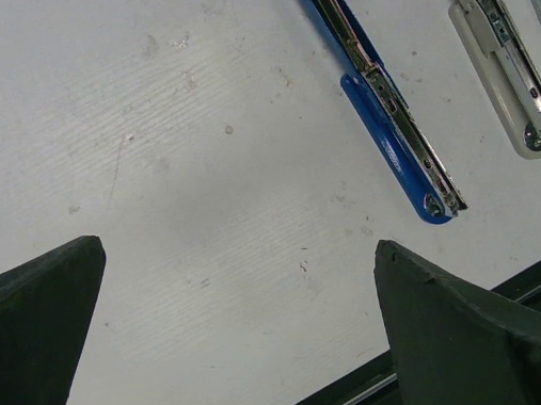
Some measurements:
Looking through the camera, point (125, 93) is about 13.8 inches away.
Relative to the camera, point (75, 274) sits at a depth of 4.9 inches.
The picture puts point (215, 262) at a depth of 15.0 inches.
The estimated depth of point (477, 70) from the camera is 15.5 inches.
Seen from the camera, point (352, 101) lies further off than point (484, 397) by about 11.8 inches.
